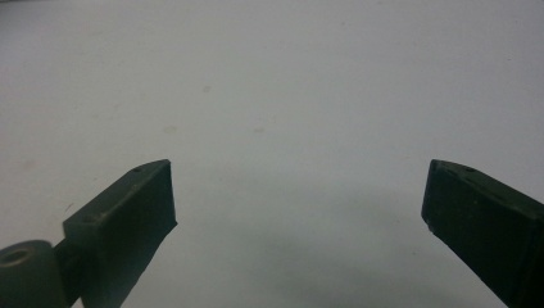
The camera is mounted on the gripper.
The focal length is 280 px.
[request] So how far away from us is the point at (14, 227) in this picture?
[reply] 14.7 cm
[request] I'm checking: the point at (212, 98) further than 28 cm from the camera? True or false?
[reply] false
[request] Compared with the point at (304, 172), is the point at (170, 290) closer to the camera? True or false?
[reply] true
